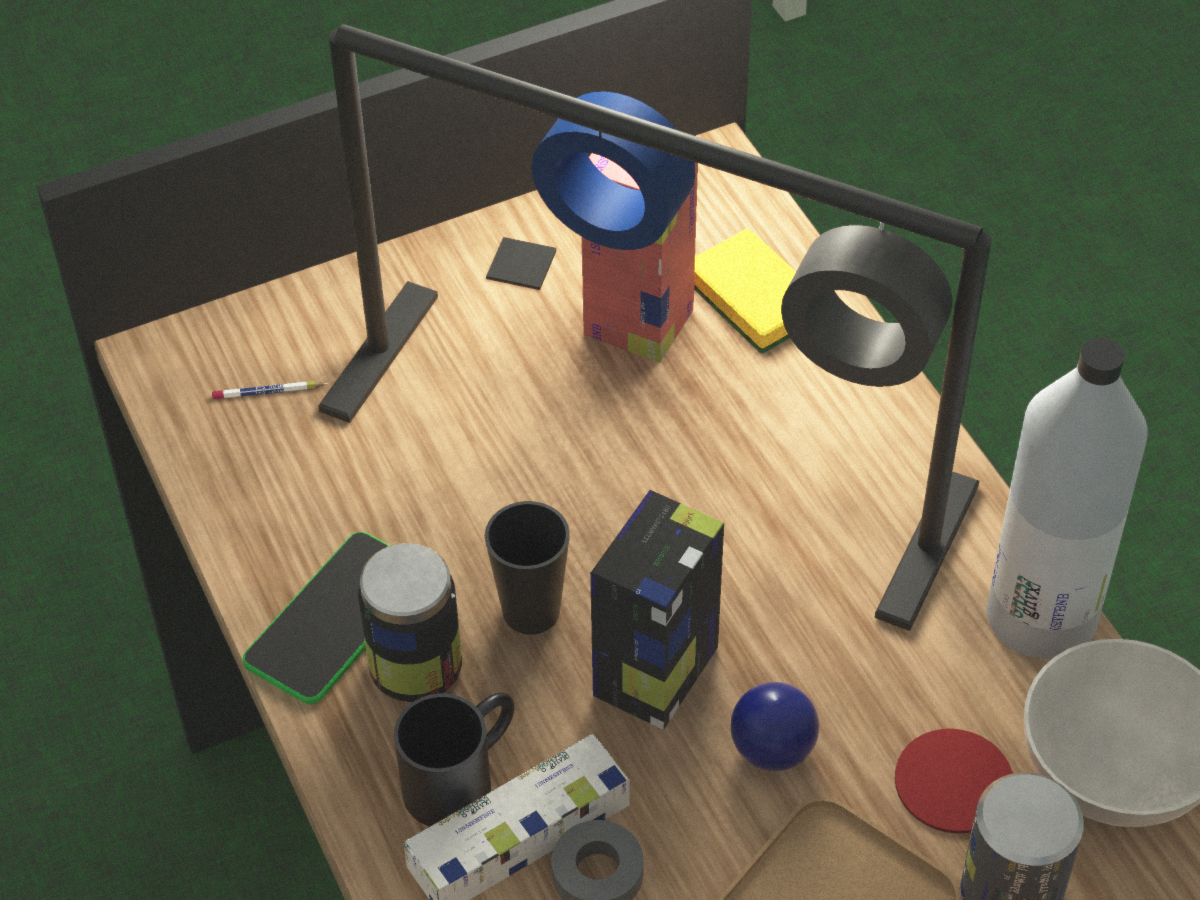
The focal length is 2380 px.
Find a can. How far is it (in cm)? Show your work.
Position in the image: (1022, 840)
Endpoints: (972, 830), (1076, 853)
Size in the image = sqrt((1076 - 972)^2 + (853 - 830)^2) = 107 px
True size ≈ 7.2 cm
Depth = focal length * true size / size in the image = 2380 * 7.2 / 107 = 160.1 cm
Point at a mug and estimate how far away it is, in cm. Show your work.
Position in the image: (445, 744)
Endpoints: (453, 695), (456, 811)
Size in the image = sqrt((456 - 453)^2 + (811 - 695)^2) = 116 px
True size ≈ 8.5 cm
Depth = focal length * true size / size in the image = 2380 * 8.5 / 116 = 174.4 cm
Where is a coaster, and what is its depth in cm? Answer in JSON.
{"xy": [947, 777], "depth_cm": 179.0}
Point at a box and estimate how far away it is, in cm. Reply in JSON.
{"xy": [656, 608], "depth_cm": 170.4}
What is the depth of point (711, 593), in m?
1.79
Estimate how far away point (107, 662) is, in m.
2.68
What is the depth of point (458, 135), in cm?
209.8
